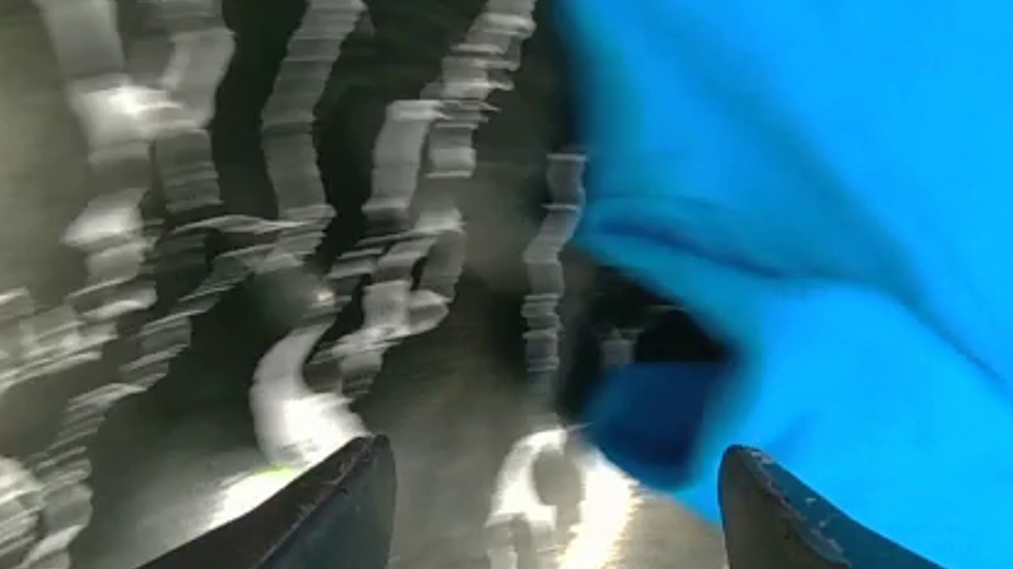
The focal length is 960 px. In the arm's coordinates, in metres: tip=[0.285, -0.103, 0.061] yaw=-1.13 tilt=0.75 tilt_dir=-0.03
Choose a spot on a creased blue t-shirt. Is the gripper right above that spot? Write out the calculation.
Creased blue t-shirt: pixel (960, 45)
Going straight down, the gripper lands at: (456, 393)
Error right in the image ~ 0.121 m
Error up in the image ~ 0.077 m
Image right, in the arm's axes = (cos(yaw), sin(yaw)) = (cos(-1.13), sin(-1.13)) = (0.427, -0.904)
Image up, in the arm's axes = (-sin(yaw), cos(yaw)) = (0.904, 0.427)
Move = error right * image right + error up * image up = 0.121 * (0.427, -0.904) + 0.077 * (0.904, 0.427) = (0.121, -0.077) m
Goal = tip + move = (0.285, -0.103) + (0.121, -0.077) = (0.406, -0.180) m
Length of the move = sqrt(0.121**2 + (-0.077)**2) = 0.143 m
Lined up (within 0.02 m)? 0.143 >= 0.02, so no
